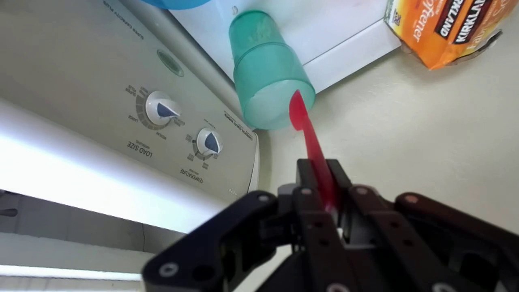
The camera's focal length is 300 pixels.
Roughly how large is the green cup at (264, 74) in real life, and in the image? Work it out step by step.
True span ≈ 15.5 cm
Edge pixels: (236, 17), (289, 123)
Apparent span = √((289 - 236)² + (123 - 17)²) = 119 px
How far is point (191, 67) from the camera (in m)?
0.418
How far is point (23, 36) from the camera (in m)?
0.228
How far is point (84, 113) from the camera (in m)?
0.269
